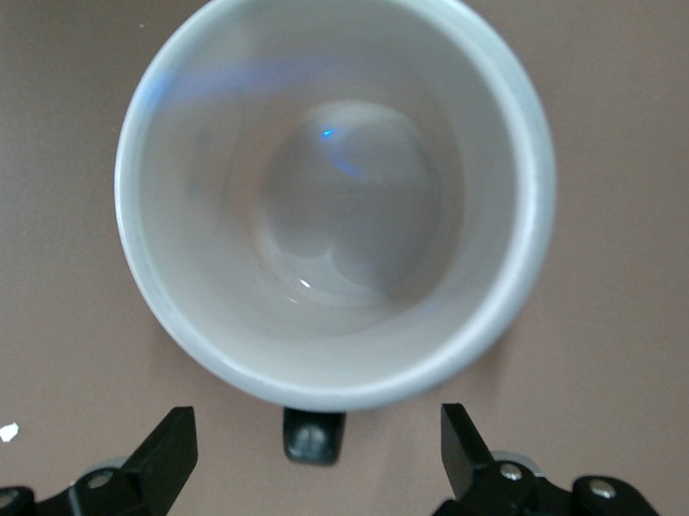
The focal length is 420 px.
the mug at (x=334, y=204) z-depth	16.7 cm
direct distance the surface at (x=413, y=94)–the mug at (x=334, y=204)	5.1 cm
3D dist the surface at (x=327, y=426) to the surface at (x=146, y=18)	17.7 cm
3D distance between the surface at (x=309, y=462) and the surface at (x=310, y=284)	7.1 cm
